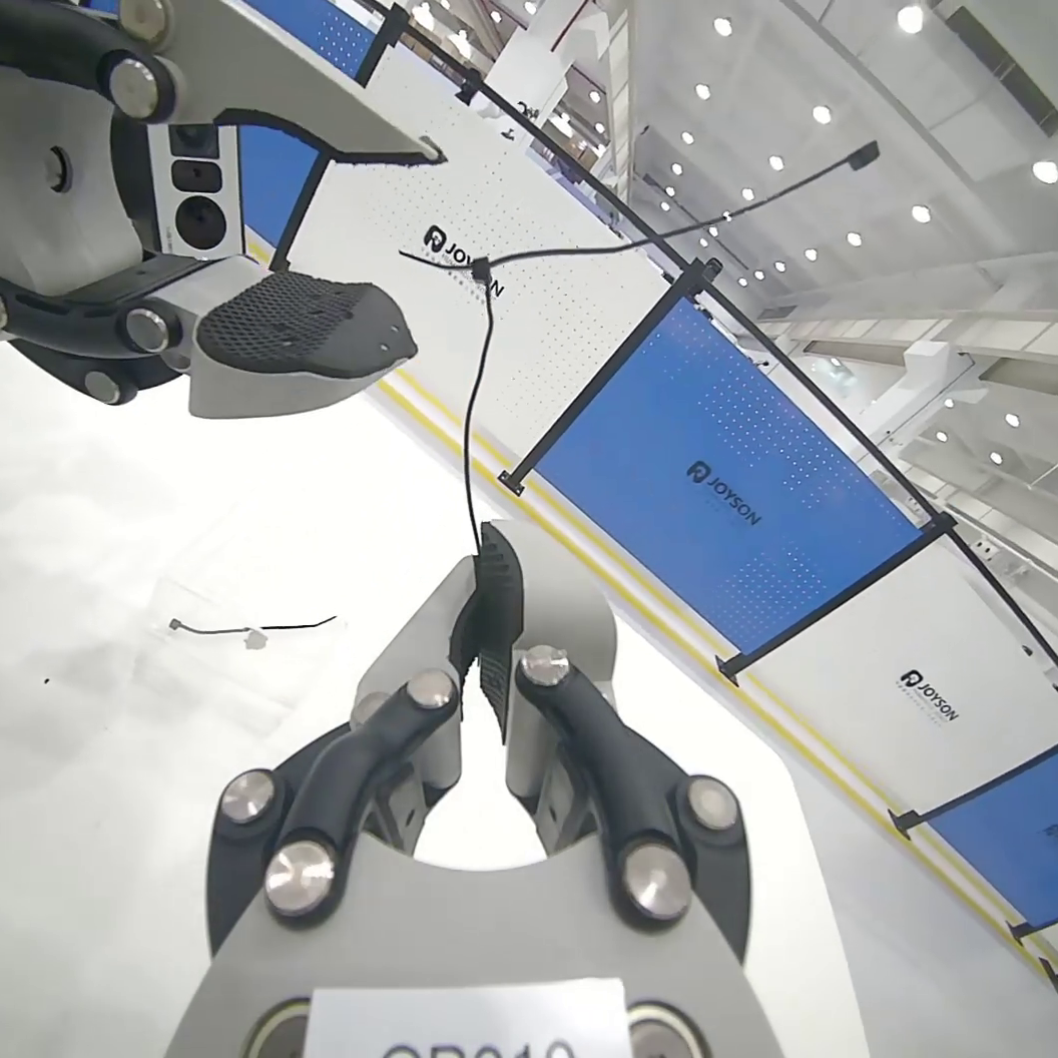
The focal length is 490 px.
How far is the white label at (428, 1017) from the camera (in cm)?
4.9
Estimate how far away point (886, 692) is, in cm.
224.3
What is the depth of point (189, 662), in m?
0.25
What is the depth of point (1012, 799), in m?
2.20
